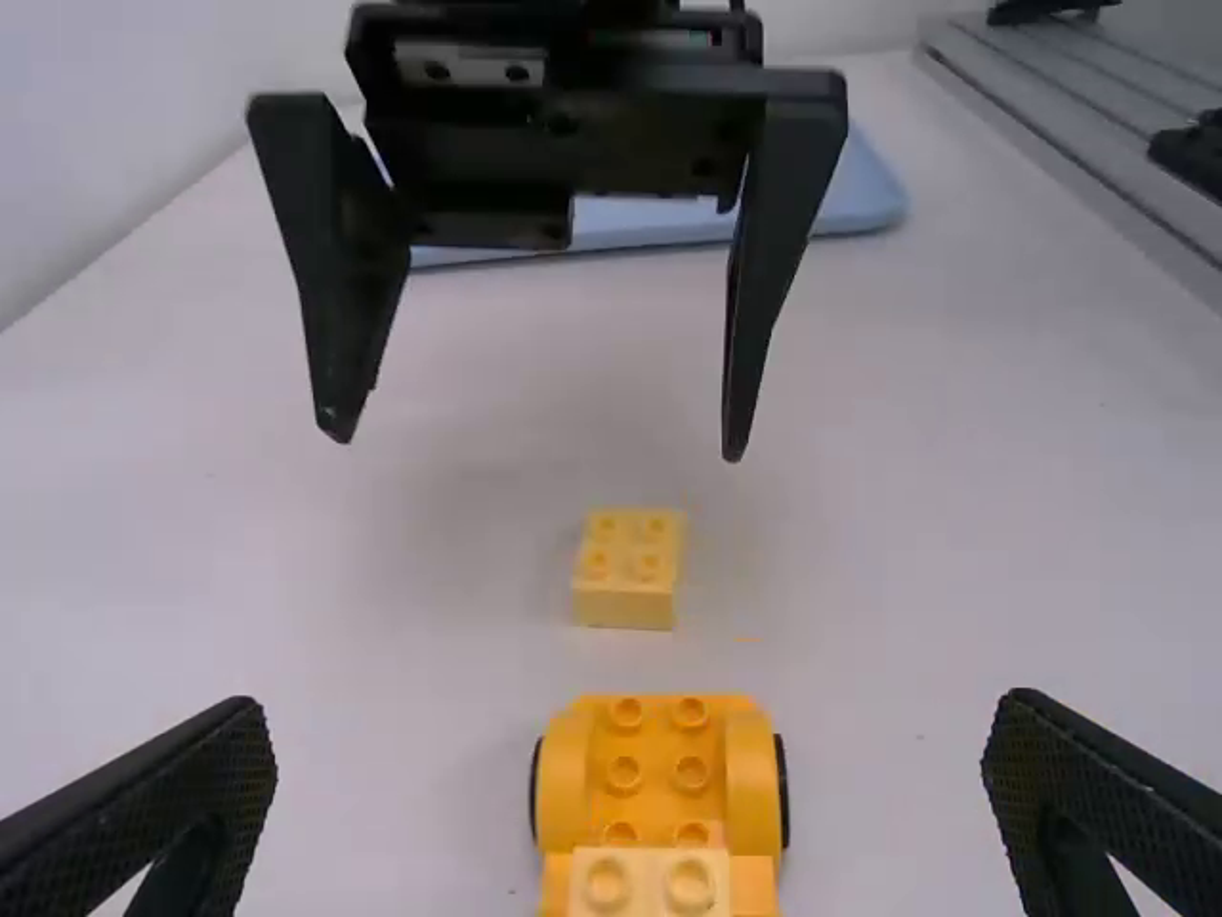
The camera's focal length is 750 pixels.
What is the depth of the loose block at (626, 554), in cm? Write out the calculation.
True span ≈ 4.0 cm
Endpoints: (622, 626), (629, 508)
Apparent span = sqrt((629 - 622)^2 + (626 - 508)^2) = 118 px
Depth = focal length * true span / apparent span = 750 * 4.0 / 118 = 25.4 cm
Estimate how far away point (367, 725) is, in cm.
22.0
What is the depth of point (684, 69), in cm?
17.2
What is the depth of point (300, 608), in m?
0.258
